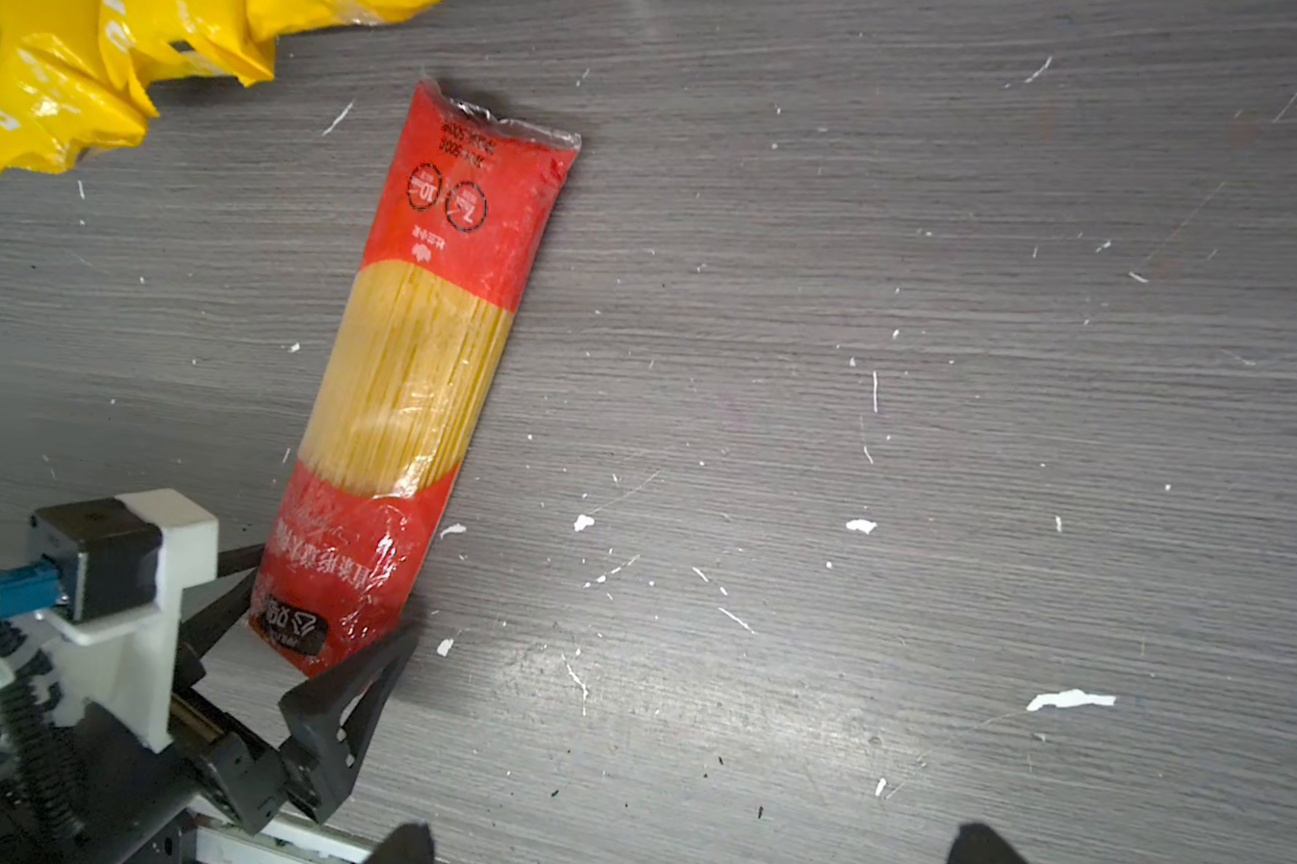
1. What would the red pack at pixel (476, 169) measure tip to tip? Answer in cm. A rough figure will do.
It measures roughly 28 centimeters.
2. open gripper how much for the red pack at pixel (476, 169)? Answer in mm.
My estimate is 79 millimeters.
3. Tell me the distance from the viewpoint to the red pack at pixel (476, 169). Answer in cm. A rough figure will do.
It's about 30 centimeters away.
